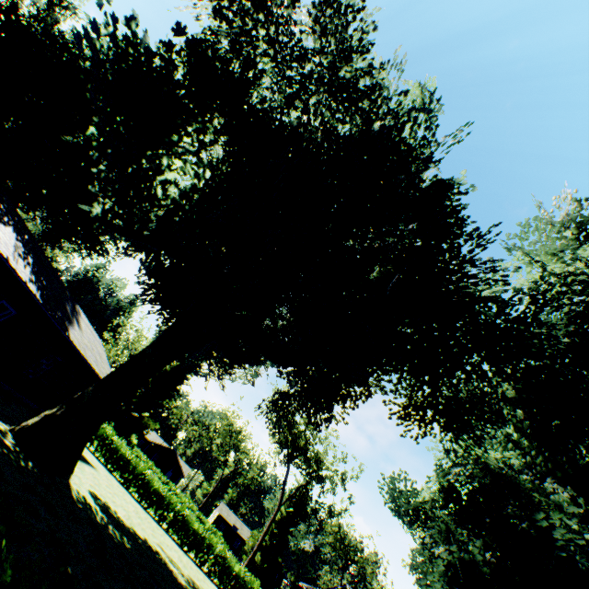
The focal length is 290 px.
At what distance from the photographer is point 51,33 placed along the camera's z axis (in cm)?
2275

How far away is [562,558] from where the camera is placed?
20.6 metres

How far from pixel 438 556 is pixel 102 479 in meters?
24.8

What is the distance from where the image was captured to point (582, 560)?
45.1 feet

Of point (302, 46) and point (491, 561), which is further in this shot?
point (491, 561)

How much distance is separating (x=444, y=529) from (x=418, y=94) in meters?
31.3

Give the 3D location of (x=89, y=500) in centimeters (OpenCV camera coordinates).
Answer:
(-869, 873, 1249)

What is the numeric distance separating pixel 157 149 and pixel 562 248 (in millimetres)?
23480

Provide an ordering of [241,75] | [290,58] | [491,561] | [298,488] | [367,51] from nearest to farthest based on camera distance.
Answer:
[290,58]
[241,75]
[367,51]
[491,561]
[298,488]

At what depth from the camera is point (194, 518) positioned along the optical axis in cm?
2414

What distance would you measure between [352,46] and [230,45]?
276 inches

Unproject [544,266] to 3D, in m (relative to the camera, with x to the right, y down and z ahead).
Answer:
(14.75, -1.66, 17.39)

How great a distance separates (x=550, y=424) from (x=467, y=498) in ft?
31.8

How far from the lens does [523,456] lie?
1775 cm

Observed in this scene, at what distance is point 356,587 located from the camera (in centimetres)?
5956

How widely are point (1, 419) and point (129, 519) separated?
8674 millimetres

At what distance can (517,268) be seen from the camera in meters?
15.7

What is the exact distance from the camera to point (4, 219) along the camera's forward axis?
13.0 meters

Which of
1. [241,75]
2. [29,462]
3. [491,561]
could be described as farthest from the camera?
[491,561]

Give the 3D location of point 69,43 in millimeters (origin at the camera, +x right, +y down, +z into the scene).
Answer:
(-19018, -21196, 24891)

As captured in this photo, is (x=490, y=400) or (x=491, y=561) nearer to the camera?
(x=490, y=400)

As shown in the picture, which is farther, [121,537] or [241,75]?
[241,75]

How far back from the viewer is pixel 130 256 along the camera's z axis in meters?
20.0
